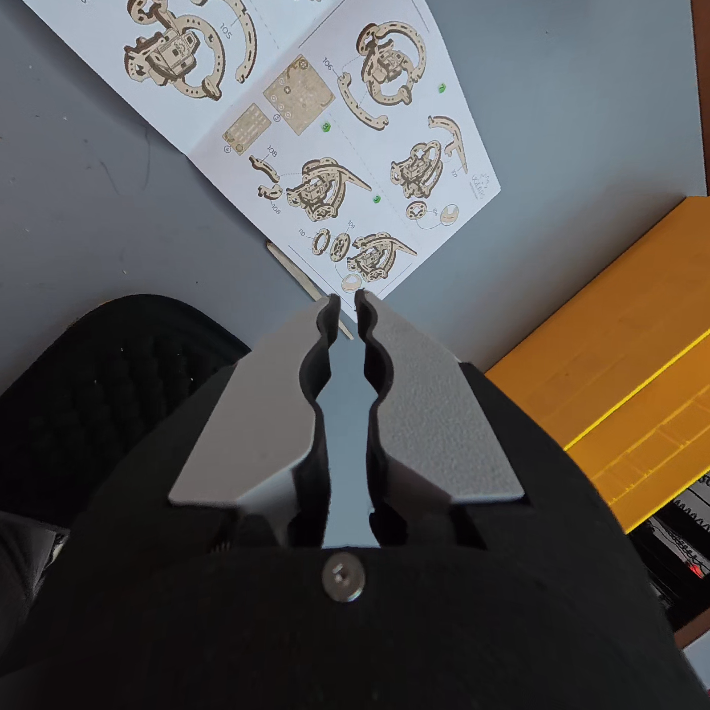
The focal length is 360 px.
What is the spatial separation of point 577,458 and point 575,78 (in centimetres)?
38.0

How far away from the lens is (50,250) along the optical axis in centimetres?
18.2

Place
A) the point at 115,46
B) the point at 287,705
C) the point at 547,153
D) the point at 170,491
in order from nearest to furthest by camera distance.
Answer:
the point at 287,705 → the point at 170,491 → the point at 115,46 → the point at 547,153

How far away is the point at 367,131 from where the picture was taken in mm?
191

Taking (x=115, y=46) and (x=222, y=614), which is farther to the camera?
(x=115, y=46)

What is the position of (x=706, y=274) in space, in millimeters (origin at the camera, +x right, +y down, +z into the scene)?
(253, -61, 259)

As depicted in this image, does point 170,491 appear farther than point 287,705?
Yes

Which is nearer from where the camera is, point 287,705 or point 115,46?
point 287,705

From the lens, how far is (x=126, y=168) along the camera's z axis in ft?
0.570

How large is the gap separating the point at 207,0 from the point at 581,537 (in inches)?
8.69

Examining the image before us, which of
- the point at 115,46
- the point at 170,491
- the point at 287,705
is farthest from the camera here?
the point at 115,46

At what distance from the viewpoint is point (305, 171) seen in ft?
0.627

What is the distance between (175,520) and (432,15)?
25.3cm

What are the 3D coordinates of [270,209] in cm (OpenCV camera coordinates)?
(-4.8, -8.4, 19.7)

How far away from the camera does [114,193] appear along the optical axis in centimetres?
17.8

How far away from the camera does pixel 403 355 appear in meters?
0.100

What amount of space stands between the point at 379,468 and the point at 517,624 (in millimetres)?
32

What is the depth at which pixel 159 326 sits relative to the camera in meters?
0.205

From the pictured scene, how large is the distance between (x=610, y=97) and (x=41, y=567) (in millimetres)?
600

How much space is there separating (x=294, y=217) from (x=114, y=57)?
0.102m

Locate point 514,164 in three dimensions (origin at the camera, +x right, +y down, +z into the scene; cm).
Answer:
(11.0, -13.5, 24.1)

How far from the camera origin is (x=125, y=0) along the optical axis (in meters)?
0.132

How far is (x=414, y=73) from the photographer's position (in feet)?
0.597
